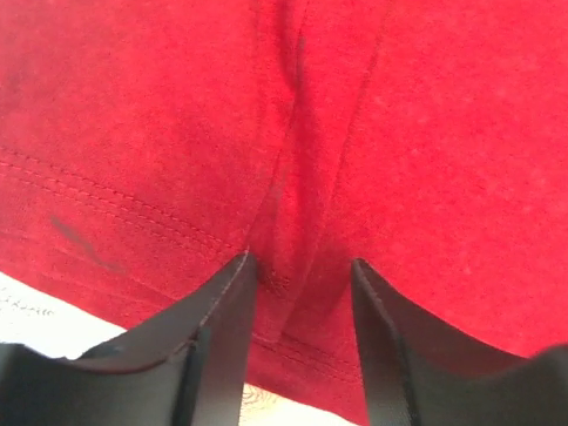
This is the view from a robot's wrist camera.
Prompt: What's the range from the camera to pixel column 468, row 92?
Response: 13.5 centimetres

Prompt: Which one is less deep in the scene, pixel column 317, row 102 or pixel column 493, row 394?
Response: pixel column 493, row 394

Prompt: Depth-wise, pixel column 159, row 190 or pixel column 250, row 412: which comes first?
Response: pixel column 159, row 190

Prompt: In this image, which is closer: pixel column 374, row 292 or pixel column 150, row 289?
Response: pixel column 374, row 292

